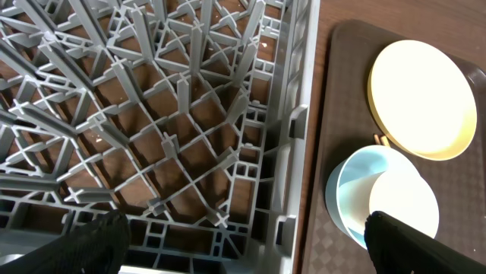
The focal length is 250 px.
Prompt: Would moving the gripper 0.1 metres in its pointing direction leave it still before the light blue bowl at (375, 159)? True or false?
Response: True.

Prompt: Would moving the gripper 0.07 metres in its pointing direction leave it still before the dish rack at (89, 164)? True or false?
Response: True.

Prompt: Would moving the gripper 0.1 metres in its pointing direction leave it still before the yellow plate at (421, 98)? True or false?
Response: True.

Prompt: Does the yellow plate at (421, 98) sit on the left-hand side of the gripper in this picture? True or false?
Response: False.

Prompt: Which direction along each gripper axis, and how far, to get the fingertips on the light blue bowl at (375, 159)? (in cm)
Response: Right: 16.1 centimetres, then down: 8.5 centimetres, then forward: 18.9 centimetres.

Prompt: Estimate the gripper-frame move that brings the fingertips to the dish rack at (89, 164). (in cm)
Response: Left: 16.1 centimetres, then down: 6.5 centimetres, then forward: 14.5 centimetres.

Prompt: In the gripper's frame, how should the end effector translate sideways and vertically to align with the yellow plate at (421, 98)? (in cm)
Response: Right: 27.1 centimetres, then down: 4.0 centimetres.

